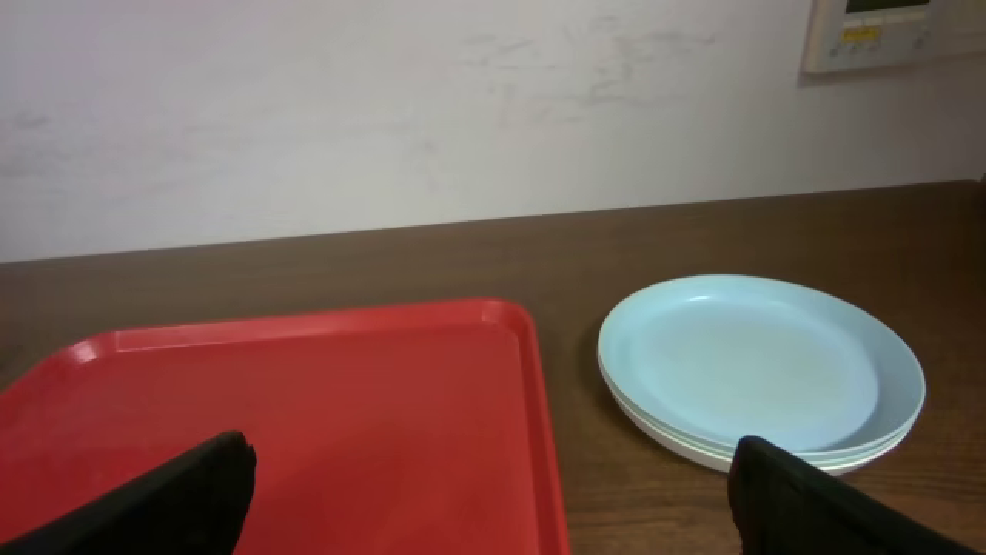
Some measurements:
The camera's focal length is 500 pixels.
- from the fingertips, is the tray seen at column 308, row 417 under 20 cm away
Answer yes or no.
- No.
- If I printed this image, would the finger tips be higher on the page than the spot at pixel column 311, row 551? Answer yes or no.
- Yes.
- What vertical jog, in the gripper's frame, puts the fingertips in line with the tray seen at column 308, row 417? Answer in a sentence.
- The up/down offset of the tray seen at column 308, row 417 from the tool axis, in the gripper frame, is 16.1 cm down.
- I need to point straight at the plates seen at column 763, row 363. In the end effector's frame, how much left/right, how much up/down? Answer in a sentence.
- Aligning the claw with the plates seen at column 763, row 363 in the gripper's own frame takes 18.5 cm right and 12.3 cm down.
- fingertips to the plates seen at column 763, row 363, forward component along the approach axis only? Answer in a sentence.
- For the fingertips to be even with the plates seen at column 763, row 363, the arm must advance 21.3 cm.
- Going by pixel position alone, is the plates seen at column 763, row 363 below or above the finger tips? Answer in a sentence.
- The plates seen at column 763, row 363 appears above the finger tips in the photo.
